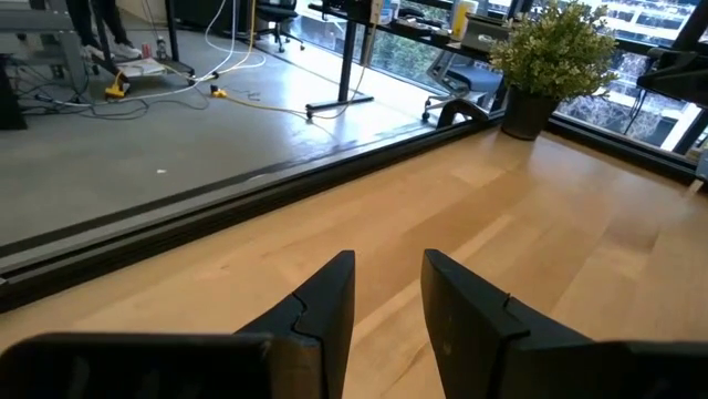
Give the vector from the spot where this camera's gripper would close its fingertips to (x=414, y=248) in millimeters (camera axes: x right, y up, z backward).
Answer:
(45, -25, -237)

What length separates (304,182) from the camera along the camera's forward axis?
0.384m

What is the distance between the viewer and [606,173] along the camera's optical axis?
58.5 centimetres

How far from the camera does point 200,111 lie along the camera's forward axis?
2573mm

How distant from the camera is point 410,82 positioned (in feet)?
11.557

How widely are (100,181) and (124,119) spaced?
75.2cm

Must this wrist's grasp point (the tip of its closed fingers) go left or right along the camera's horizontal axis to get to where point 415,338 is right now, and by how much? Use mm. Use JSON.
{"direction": "right", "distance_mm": 32}

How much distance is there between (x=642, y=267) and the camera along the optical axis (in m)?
0.377

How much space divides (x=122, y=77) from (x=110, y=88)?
12.0 centimetres

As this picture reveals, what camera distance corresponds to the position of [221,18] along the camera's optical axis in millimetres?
3911

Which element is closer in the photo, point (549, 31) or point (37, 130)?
point (549, 31)

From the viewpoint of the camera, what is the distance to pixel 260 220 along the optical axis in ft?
1.132

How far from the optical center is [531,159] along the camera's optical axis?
0.585 m

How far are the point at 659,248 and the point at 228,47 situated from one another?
4.424 m

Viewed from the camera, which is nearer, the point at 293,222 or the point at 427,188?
the point at 293,222

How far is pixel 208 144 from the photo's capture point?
2192 mm

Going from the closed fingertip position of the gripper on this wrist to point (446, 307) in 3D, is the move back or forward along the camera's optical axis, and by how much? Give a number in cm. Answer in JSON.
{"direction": "back", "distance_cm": 2.6}

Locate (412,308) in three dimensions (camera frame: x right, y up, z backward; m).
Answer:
(0.043, -0.084, -0.284)

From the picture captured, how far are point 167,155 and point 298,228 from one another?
198.3 cm

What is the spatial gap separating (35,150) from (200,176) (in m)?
0.864

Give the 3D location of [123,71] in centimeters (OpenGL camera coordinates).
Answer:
(-173.6, 97.5, -262.9)

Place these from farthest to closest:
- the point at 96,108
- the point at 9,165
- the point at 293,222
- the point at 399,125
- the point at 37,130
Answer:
the point at 399,125 → the point at 96,108 → the point at 37,130 → the point at 9,165 → the point at 293,222

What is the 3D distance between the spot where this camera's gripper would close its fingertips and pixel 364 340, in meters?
0.164

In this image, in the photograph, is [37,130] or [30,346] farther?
[37,130]

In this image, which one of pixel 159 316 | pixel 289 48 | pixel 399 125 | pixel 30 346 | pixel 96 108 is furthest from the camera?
pixel 289 48

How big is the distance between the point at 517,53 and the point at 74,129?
2.475m

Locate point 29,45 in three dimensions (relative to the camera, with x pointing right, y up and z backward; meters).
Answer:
(-2.187, 1.046, -2.366)
